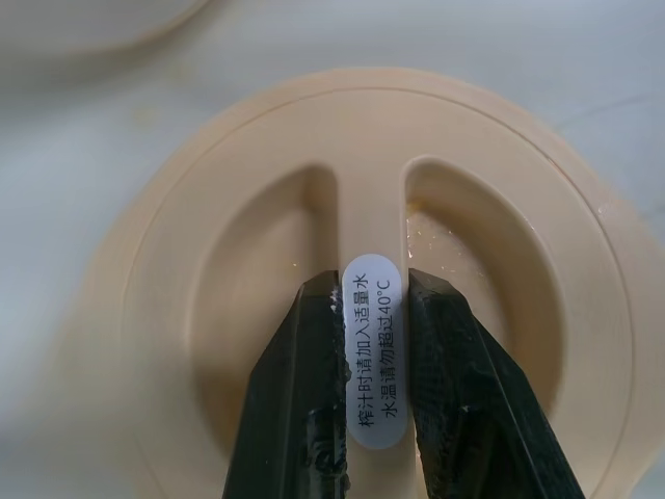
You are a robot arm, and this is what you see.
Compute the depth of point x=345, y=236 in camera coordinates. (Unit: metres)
0.093
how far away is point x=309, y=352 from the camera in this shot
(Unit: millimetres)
67
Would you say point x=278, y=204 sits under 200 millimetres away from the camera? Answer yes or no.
yes
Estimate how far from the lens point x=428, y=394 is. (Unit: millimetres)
73
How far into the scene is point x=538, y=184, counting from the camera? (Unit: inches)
4.0
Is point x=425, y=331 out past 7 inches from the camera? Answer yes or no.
no
